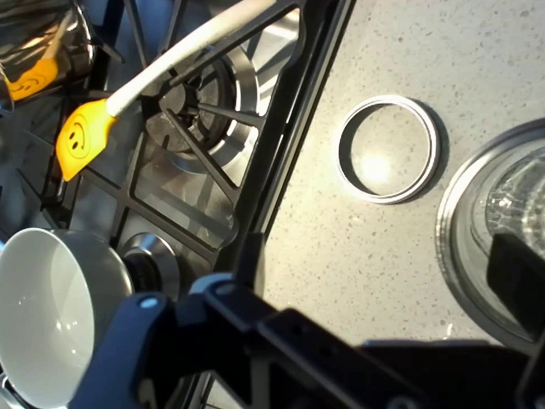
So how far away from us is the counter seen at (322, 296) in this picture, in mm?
roughly 378 millimetres

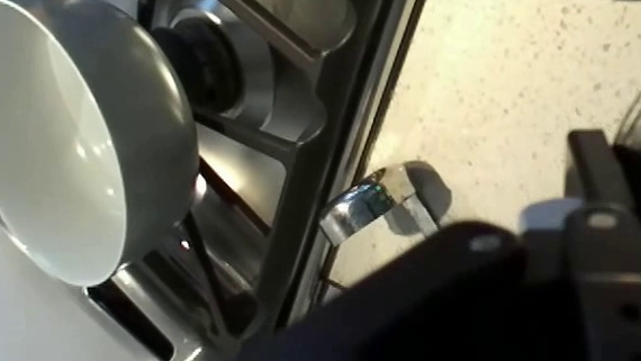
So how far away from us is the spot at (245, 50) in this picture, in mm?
roughly 559 millimetres

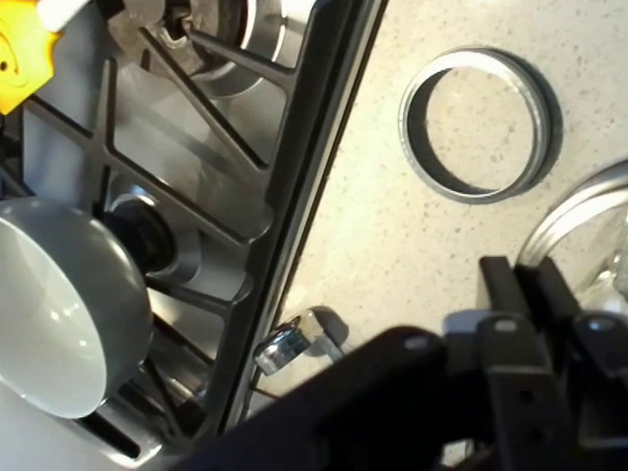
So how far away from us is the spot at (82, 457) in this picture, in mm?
roughly 654 millimetres

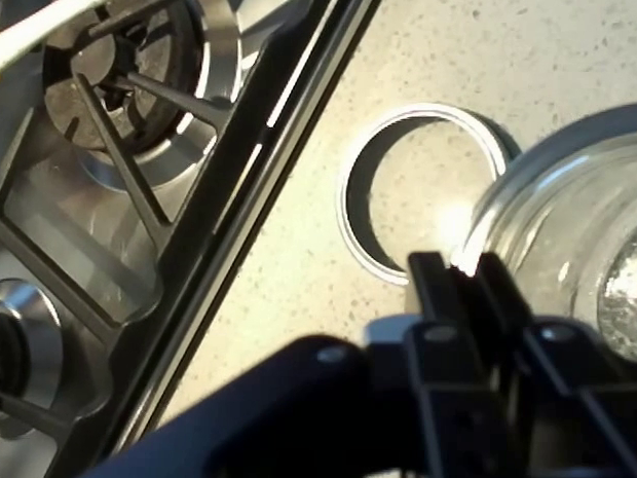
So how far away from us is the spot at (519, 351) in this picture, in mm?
roughly 135 millimetres

